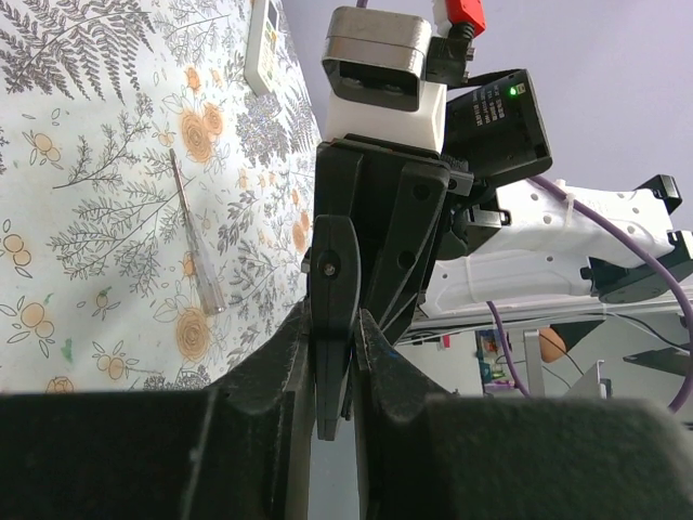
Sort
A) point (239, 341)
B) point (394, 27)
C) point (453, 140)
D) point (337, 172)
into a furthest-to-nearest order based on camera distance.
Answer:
point (239, 341)
point (453, 140)
point (337, 172)
point (394, 27)

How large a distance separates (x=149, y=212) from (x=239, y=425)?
0.29 metres

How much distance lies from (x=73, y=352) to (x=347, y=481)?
0.49m

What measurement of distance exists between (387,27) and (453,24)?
0.090ft

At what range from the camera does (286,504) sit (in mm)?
73

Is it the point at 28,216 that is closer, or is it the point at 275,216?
the point at 28,216

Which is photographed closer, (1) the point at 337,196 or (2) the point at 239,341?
(1) the point at 337,196

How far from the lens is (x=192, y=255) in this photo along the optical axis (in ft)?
1.12

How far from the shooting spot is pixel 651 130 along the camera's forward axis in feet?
2.21

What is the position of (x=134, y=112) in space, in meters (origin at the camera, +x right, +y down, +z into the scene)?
(-0.146, -0.109, 0.303)

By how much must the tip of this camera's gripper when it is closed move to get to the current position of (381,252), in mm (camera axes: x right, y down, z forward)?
(23, -23, 61)

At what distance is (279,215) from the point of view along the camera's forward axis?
0.52 m

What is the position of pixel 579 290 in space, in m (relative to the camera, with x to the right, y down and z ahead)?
(0.268, 0.030, 0.467)

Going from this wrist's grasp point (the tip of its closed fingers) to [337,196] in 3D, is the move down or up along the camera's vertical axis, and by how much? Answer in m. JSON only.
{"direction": "up", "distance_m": 0.050}

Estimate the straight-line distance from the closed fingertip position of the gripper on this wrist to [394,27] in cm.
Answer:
11.1

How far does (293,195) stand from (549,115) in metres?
0.45

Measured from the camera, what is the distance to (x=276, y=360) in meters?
0.09

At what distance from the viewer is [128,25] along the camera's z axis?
12.14 inches

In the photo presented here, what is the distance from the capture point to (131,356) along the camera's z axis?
10.52 inches

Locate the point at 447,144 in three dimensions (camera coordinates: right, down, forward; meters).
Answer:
(0.068, -0.074, 0.263)

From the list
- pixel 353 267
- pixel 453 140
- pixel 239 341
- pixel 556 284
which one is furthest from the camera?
pixel 556 284

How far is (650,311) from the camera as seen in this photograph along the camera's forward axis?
27.98 inches

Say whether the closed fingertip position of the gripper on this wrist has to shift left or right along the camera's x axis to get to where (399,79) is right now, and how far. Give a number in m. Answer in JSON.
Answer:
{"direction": "right", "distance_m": 0.026}

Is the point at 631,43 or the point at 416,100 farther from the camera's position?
the point at 631,43

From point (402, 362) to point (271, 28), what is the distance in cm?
54.5

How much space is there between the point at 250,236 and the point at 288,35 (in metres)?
0.38

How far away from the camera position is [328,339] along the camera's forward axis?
120 mm
